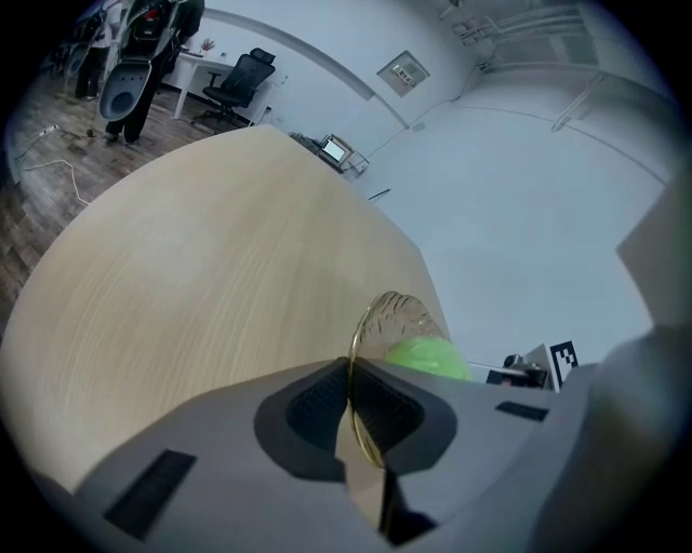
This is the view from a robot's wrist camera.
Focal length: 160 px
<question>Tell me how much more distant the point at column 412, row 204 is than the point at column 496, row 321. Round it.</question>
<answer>By about 68 cm.</answer>
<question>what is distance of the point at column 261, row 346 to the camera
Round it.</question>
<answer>About 17 cm.</answer>
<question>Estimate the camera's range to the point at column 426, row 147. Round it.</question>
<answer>133 cm.</answer>
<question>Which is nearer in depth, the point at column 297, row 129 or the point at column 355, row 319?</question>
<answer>The point at column 355, row 319.</answer>
